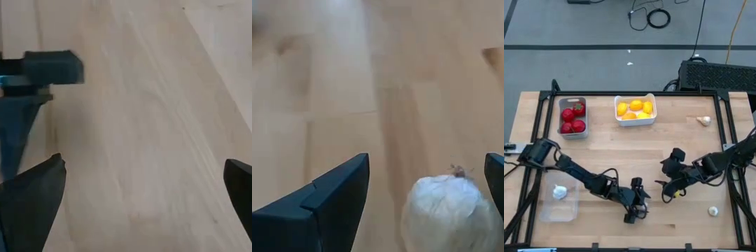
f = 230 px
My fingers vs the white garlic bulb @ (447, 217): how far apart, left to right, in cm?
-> right by 0.5 centimeters
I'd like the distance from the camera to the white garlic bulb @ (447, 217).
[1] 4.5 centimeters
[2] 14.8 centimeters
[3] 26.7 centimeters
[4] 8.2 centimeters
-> 4
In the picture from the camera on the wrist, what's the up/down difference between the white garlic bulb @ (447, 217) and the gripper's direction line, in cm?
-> down by 0.3 centimeters
